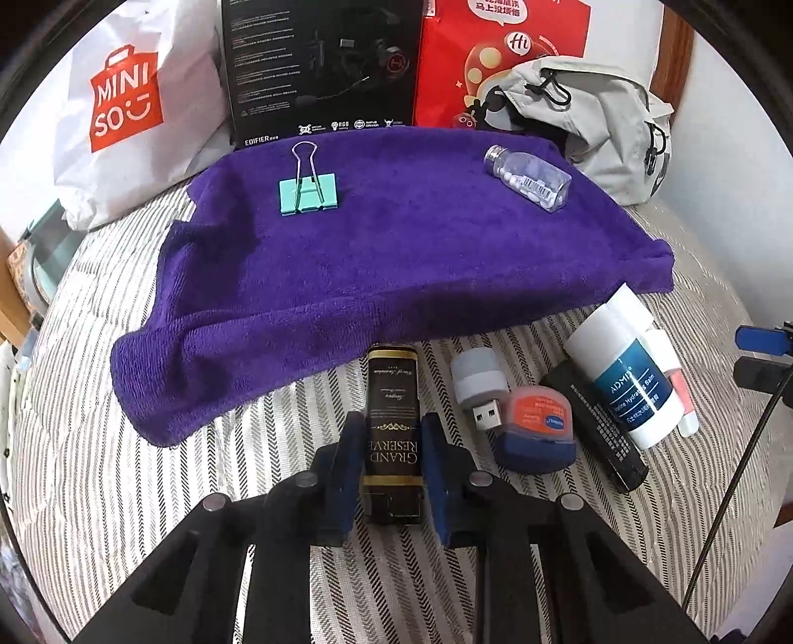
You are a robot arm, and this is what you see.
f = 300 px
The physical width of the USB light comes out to 2 cm.
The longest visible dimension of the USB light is 3 cm.
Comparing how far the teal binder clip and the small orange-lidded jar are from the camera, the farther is the teal binder clip.
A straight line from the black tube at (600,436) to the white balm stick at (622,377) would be 3 cm long.
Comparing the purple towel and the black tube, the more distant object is the purple towel.
